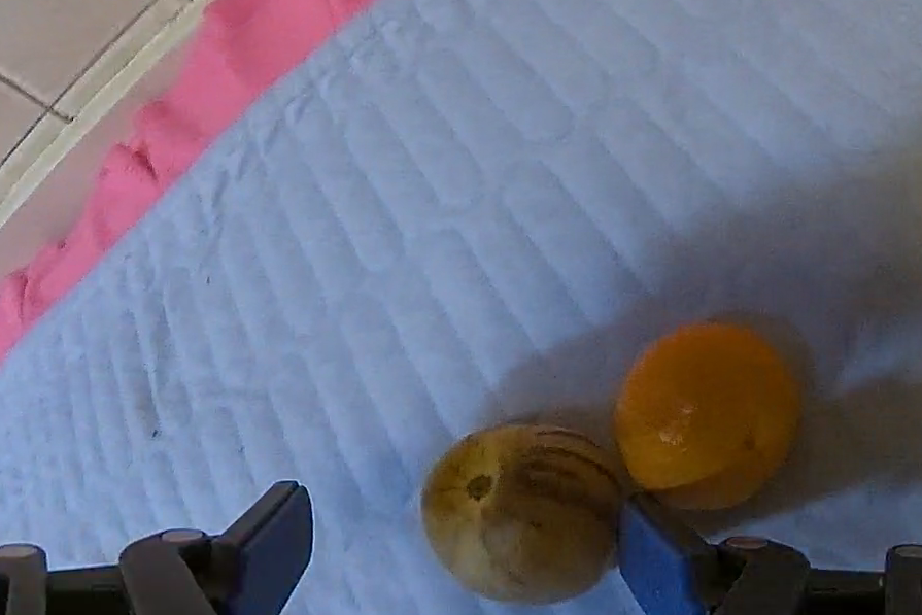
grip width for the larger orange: 40 mm
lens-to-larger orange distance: 148 mm
